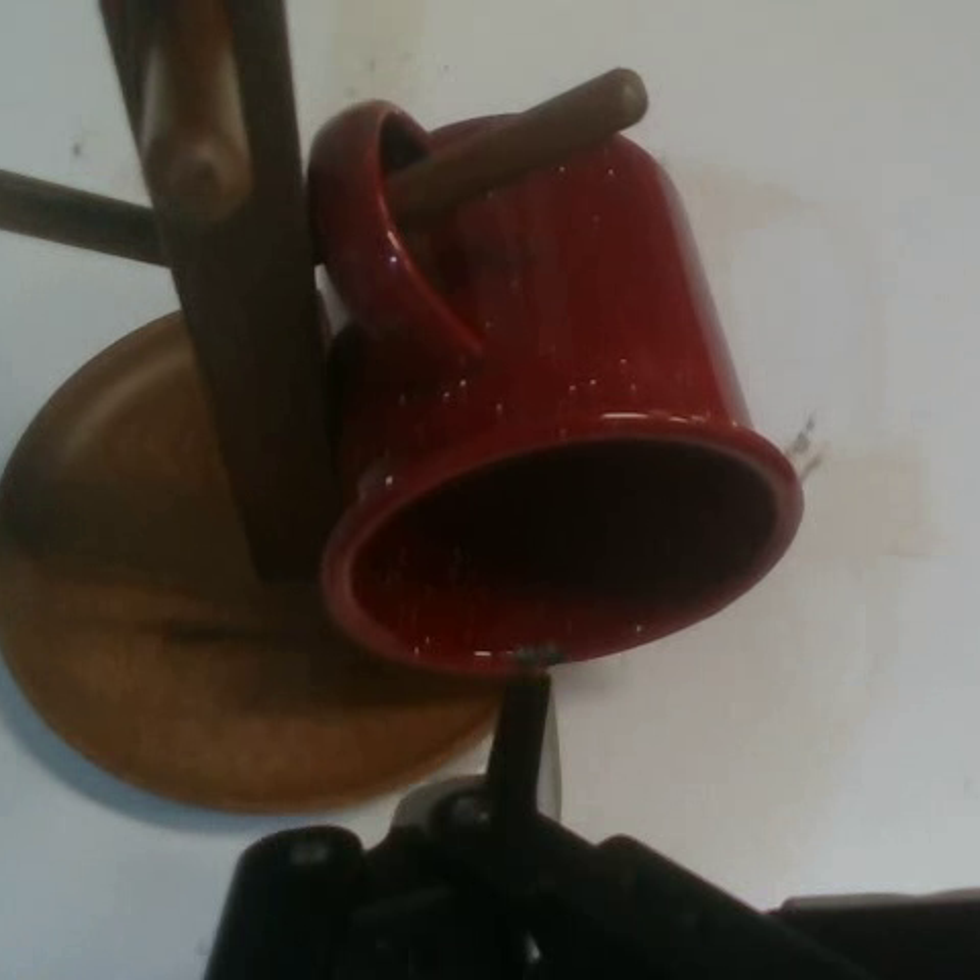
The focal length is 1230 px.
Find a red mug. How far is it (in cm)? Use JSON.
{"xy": [566, 491], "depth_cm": 31.1}
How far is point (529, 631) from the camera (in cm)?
28.9
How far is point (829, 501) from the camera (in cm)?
36.9
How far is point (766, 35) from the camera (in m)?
0.449
